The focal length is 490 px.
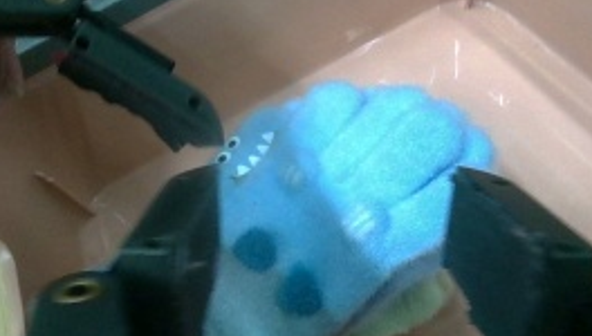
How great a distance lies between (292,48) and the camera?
244mm

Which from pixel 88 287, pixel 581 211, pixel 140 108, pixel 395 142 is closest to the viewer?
pixel 88 287

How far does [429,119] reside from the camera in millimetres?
149

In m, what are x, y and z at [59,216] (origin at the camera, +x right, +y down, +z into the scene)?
(-0.112, 0.023, 0.226)

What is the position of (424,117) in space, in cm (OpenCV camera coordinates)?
(3.9, -1.5, 14.9)

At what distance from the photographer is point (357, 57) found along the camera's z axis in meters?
0.26

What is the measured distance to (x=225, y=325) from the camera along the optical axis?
132 mm

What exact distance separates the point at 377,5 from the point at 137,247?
212 millimetres

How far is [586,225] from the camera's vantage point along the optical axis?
195 millimetres

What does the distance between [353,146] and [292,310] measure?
54 millimetres

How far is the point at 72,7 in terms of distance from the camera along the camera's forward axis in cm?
9.9

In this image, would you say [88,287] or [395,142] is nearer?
[88,287]

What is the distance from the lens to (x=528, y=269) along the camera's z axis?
7.2 cm

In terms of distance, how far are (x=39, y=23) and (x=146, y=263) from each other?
0.202 ft

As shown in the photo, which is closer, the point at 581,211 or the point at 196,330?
the point at 196,330

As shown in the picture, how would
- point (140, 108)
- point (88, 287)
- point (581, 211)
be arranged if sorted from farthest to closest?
1. point (581, 211)
2. point (140, 108)
3. point (88, 287)

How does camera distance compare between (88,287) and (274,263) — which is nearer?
(88,287)

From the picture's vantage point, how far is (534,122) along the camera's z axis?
22.2 cm

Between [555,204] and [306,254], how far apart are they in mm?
121

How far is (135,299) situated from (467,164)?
4.19 inches

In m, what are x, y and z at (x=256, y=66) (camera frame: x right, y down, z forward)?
(-0.019, -0.050, 0.242)

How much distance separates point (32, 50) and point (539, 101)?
0.22m

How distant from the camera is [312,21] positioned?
0.24 meters
